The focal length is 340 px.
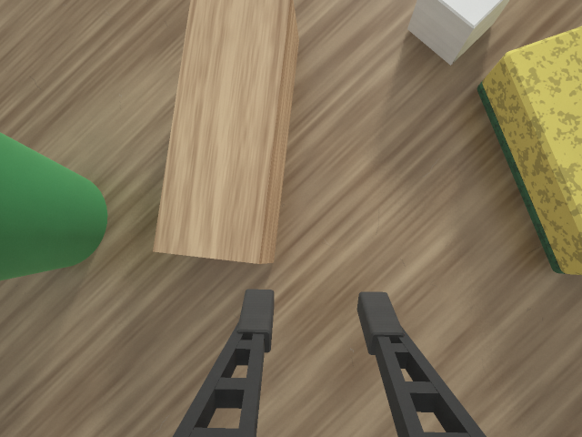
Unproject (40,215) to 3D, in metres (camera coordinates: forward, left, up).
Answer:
(0.157, 0.114, 0.001)

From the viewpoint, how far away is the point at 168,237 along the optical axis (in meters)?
0.166

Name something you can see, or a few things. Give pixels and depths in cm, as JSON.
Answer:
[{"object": "cube", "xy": [453, 24], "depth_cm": 17.6}, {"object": "block", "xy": [229, 131], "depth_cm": 16.8}]

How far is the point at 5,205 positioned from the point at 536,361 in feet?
0.844

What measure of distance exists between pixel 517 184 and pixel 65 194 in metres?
0.239

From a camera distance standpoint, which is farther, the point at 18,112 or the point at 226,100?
the point at 18,112

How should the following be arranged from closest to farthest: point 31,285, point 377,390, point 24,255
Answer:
1. point 24,255
2. point 377,390
3. point 31,285

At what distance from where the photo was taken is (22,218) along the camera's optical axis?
0.147 meters

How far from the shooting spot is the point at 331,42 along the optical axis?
8.33 inches

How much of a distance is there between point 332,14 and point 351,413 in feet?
0.767

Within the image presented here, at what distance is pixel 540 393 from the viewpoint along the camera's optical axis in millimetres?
177

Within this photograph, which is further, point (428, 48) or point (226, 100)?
point (428, 48)

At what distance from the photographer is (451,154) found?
0.196 metres

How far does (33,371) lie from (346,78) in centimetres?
26.0

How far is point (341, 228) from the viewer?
0.198 metres

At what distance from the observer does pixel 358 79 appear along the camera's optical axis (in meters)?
0.207

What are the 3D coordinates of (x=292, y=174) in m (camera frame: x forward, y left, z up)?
(0.205, -0.001, 0.026)

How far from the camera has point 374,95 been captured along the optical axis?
0.205m
